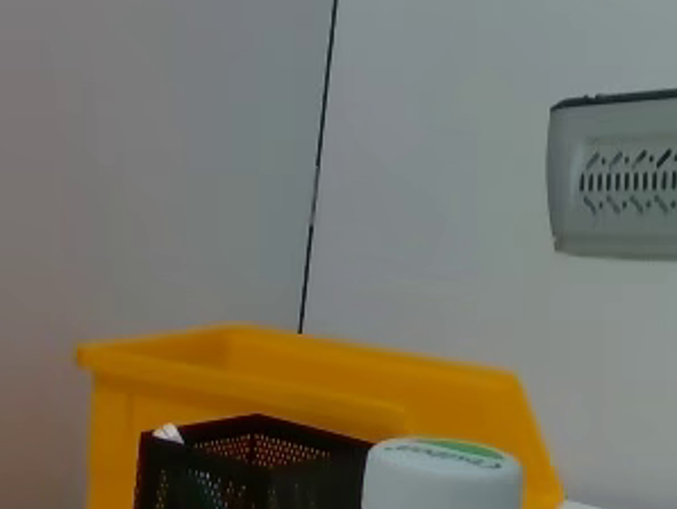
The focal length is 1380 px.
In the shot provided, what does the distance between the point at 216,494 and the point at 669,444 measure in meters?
0.475

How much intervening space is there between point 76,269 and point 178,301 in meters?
0.104

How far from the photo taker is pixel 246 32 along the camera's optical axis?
0.917 meters

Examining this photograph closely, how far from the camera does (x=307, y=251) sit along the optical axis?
1.030m

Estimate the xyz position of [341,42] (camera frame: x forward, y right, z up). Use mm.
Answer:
(1015, 2, 156)

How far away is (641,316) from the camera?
36.81 inches

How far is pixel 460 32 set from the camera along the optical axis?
3.207 feet

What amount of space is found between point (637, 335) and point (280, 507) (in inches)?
18.21

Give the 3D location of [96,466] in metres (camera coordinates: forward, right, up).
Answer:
(0.698, -0.118, -0.104)

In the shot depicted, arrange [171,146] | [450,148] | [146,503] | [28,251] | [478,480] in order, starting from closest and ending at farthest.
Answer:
[478,480] → [146,503] → [28,251] → [171,146] → [450,148]

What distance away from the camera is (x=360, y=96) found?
39.77 inches

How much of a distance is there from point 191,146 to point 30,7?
0.170 m

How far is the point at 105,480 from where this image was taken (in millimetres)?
696

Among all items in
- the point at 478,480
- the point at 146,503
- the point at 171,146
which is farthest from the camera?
the point at 171,146

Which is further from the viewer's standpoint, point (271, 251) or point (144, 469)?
point (271, 251)

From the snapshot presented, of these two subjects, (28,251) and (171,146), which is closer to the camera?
(28,251)

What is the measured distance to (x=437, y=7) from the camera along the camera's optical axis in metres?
0.984

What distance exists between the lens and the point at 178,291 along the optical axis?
885 millimetres

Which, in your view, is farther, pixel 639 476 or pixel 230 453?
pixel 639 476

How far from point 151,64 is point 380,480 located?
0.594 meters

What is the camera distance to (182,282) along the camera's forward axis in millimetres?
889

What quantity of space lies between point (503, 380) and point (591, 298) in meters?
0.248

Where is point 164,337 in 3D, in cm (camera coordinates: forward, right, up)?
(74.1, -9.1, -4.3)
